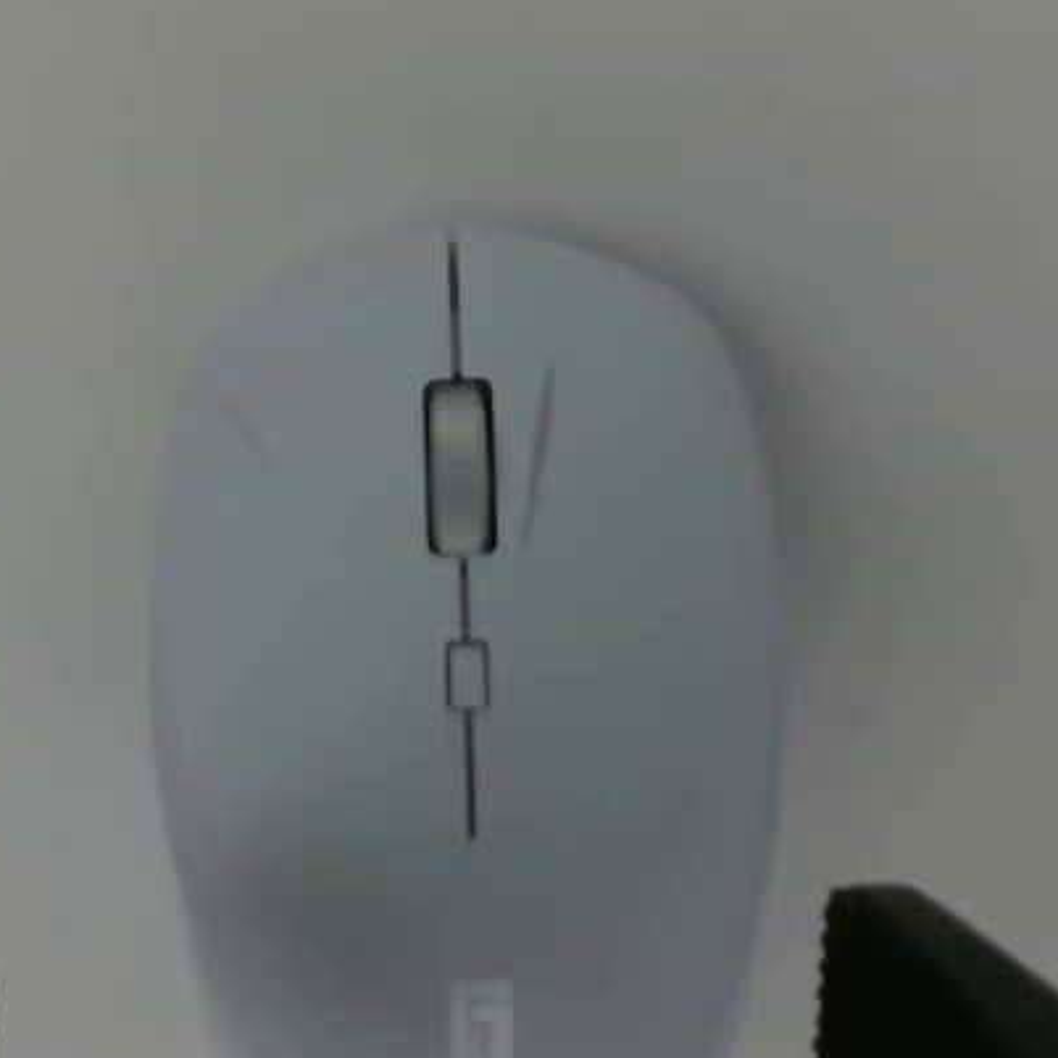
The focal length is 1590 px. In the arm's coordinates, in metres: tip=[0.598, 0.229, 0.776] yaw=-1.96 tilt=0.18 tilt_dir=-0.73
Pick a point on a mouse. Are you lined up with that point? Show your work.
Mouse: at (464, 696)
Where the gripper would land: (428, 844)
Gap right in the picture ~ 0.003 m
Gap up in the picture ~ 0.013 m
Picture right, in the arm's axes = (cos(yaw), sin(yaw)) = (cos(-1.96), sin(-1.96)) = (-0.379, -0.925)
Picture up, in the arm's axes = (-sin(yaw), cos(yaw)) = (0.925, -0.379)
Move = gap right * picture right + gap up * picture up = 0.003 * (-0.379, -0.925) + 0.013 * (0.925, -0.379) = (0.011, -0.008) m
Goal = tip + move = (0.598, 0.229) + (0.011, -0.008) = (0.609, 0.221) m
Distance to move = sqrt(0.011**2 + (-0.008)**2) = 0.014 m
Lined up (within 0.02 m)? 0.014 < 0.02, so yes
